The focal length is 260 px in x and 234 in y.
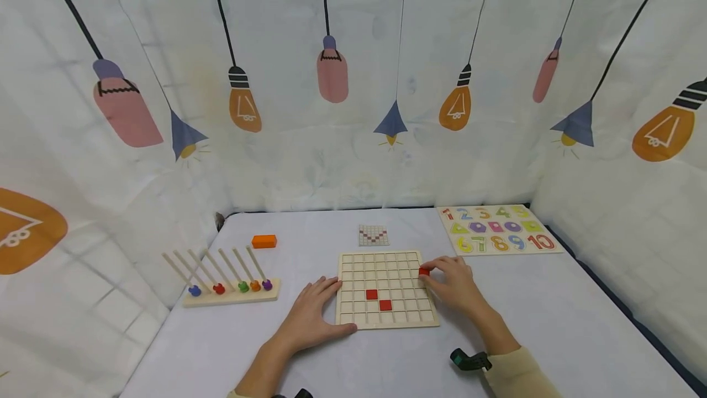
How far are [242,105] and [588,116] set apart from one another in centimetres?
88.4

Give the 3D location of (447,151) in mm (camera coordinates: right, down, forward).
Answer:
(260, -166, 799)

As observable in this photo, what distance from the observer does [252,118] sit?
660 millimetres

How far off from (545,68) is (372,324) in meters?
0.770

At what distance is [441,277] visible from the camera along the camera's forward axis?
61.8 cm

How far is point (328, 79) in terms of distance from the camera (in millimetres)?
621

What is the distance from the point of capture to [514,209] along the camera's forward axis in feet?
2.849

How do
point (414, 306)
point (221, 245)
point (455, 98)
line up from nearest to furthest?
point (414, 306), point (455, 98), point (221, 245)

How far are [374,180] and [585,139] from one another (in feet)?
1.915

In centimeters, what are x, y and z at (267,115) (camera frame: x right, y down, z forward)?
(-24.8, -23.9, 65.7)

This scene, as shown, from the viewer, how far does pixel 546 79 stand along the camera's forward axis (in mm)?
639

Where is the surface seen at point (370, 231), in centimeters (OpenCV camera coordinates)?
(2.1, 10.9, 78.3)

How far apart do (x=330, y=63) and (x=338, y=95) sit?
8.1 centimetres

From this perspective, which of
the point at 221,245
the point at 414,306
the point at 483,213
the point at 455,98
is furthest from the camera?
the point at 483,213

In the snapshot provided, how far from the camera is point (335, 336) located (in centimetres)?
50.6

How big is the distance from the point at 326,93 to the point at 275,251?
49.4 cm

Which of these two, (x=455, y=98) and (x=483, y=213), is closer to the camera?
(x=455, y=98)

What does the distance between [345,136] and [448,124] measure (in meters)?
0.282

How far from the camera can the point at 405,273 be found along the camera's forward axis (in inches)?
25.81

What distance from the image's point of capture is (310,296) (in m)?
0.560

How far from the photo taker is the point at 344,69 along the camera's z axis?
606 millimetres

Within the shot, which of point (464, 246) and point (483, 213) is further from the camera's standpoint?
point (483, 213)

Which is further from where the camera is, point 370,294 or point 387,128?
point 387,128
